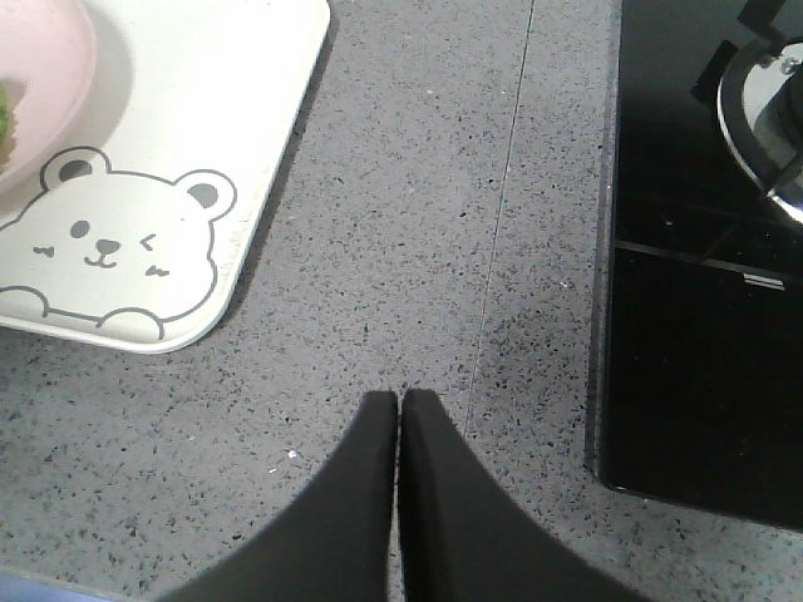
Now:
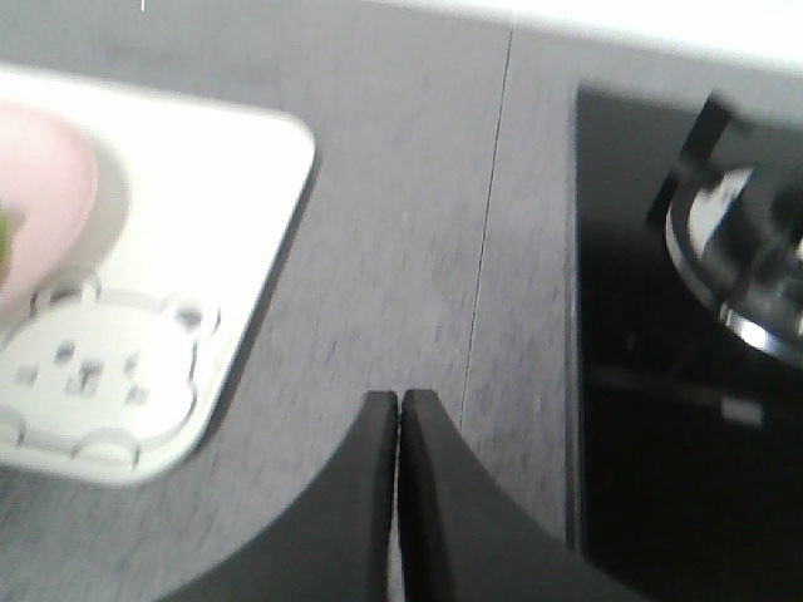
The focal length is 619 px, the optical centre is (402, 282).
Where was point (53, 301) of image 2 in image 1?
[62, 176]
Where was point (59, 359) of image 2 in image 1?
[74, 239]
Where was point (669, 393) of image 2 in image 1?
[706, 273]
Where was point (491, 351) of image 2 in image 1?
[519, 231]
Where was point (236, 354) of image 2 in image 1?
[255, 231]
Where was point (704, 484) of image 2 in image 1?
[737, 364]
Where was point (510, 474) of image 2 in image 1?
[536, 352]
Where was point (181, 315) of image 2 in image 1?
[196, 193]
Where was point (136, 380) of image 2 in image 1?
[154, 257]
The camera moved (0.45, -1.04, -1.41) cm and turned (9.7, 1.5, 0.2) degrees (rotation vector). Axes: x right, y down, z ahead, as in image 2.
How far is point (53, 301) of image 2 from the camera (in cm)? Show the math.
Match in image 1: (62, 176)
Lens distortion: small
Without the rotation = (62, 176) rotated by (-9.7, -1.5, -0.2) degrees = (45, 282)
Disparity in y = 282 - 301 = -19 px
Pixels from centre = 282 - 282 = 0 px
Depth = (focal length · move down - pixels from centre · move ahead) / disparity = (619 · (-1.04) - 0 · (-1.41)) / (-19) = (-643.76 - 0) / (-19) = -643.76 / (-19) = 33.9 cm
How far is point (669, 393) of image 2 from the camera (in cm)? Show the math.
Match in image 1: (706, 273)
Lens distortion: small
Without the rotation = (706, 273) rotated by (-9.7, -1.5, -0.2) degrees = (690, 377)
Disparity in x = 690 - 669 = 21 px
Pixels from centre = 690 - 402 = 288 px
Depth = (focal length · move right - pixels from centre · move ahead) / disparity = (619 · 0.45 - 288 · (-1.41)) / 21 = (278.55 - (-406.08)) / 21 = 684.63 / 21 = 32.6 cm
